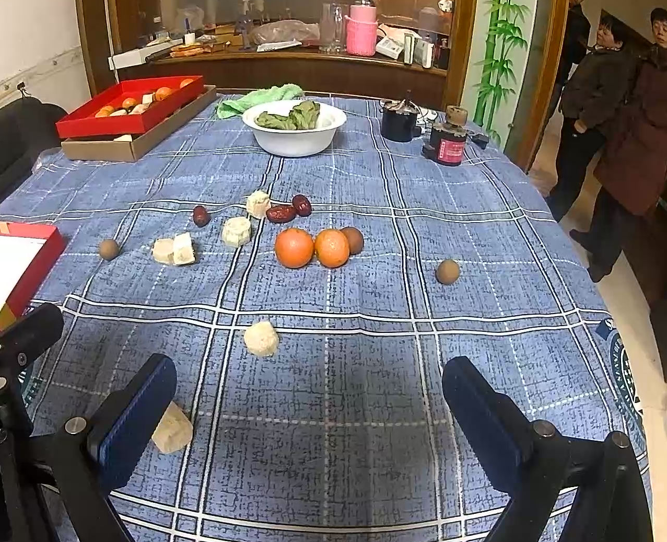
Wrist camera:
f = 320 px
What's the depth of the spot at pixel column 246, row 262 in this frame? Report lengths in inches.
11.3in
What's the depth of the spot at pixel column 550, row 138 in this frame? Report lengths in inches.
88.4in
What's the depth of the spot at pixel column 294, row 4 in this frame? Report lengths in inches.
31.0in
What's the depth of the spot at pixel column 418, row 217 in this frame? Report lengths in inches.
13.9in
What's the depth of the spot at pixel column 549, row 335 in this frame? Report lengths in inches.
9.4in
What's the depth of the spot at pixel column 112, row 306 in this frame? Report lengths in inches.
9.3in
